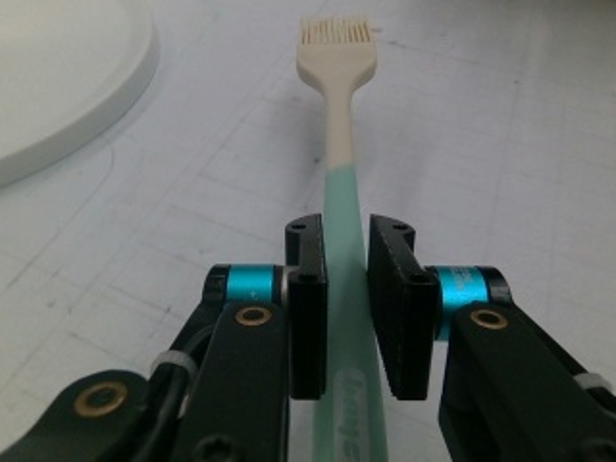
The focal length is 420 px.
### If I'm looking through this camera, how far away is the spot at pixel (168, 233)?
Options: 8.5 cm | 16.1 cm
16.1 cm

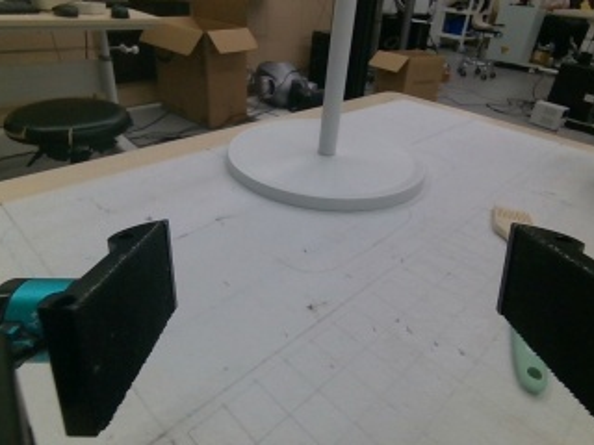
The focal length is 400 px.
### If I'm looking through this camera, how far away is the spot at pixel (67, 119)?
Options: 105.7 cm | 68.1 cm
105.7 cm

